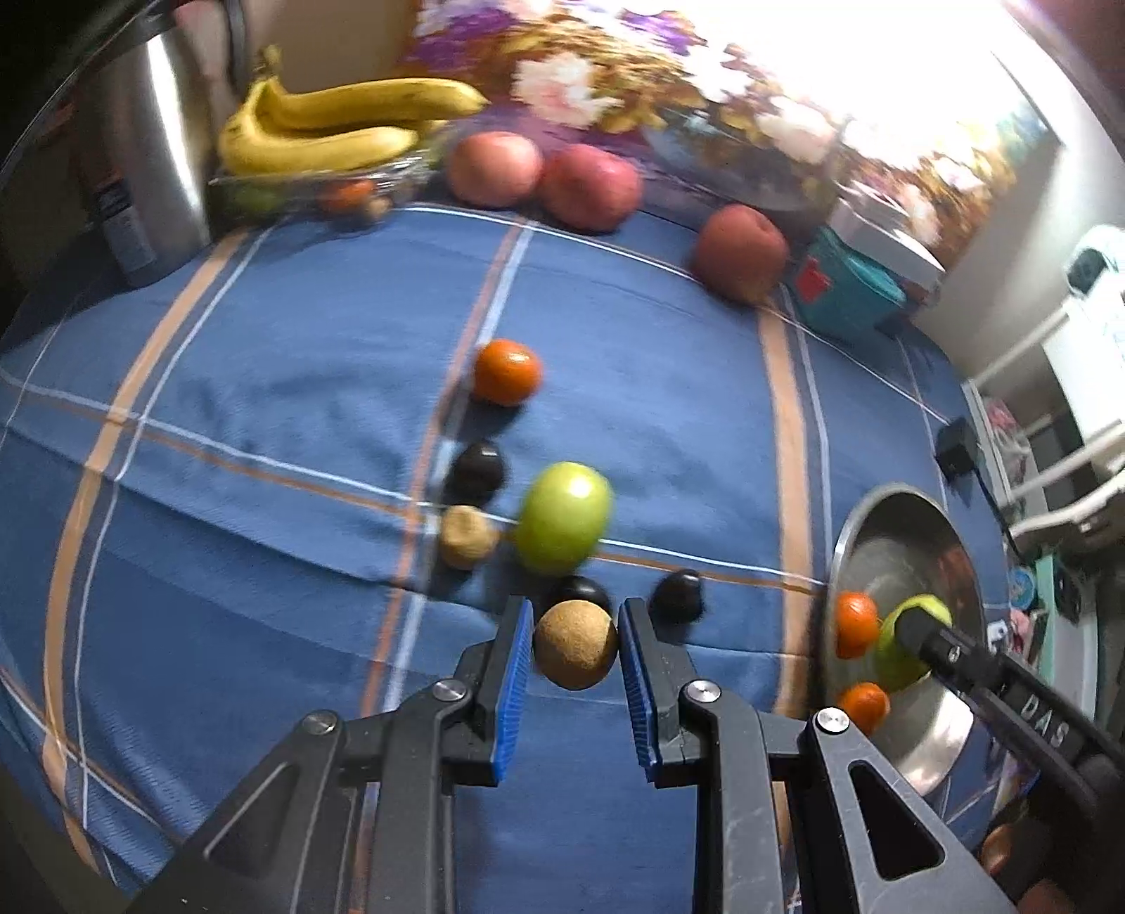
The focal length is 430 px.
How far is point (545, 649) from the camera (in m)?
0.111
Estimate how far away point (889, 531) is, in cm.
25.9
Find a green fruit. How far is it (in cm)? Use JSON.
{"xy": [564, 515], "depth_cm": 17.2}
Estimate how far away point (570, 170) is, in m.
0.253
